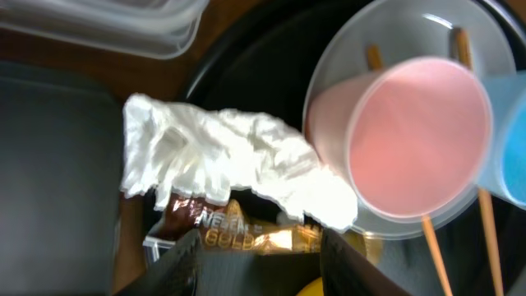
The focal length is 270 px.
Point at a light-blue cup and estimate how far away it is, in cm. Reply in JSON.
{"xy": [503, 175], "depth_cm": 14.0}
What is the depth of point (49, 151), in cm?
17.0
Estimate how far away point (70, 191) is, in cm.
17.8
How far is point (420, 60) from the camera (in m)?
0.12
